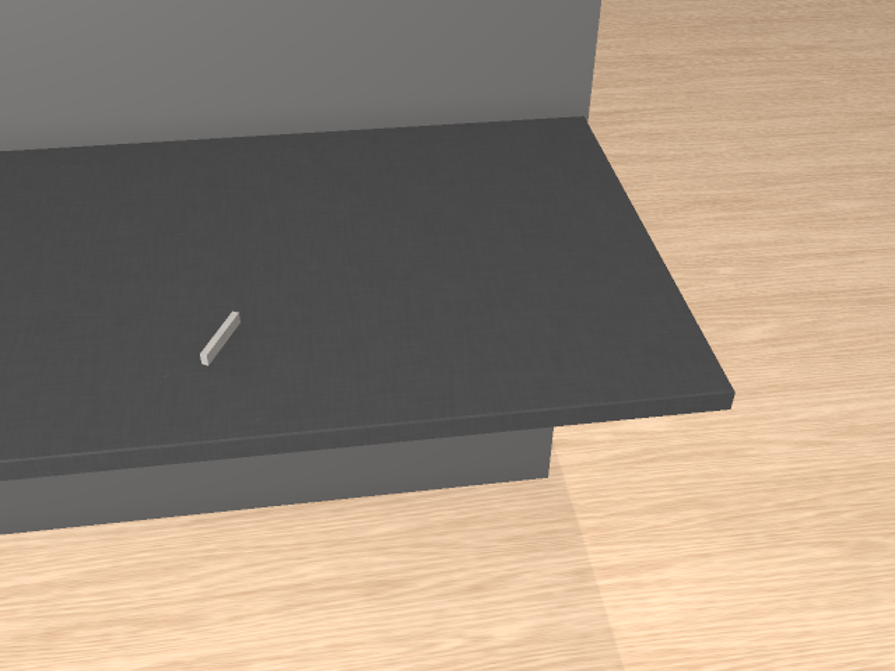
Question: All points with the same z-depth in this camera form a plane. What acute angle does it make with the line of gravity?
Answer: about 40°

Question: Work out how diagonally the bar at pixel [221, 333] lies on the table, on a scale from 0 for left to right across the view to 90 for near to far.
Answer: about 73°

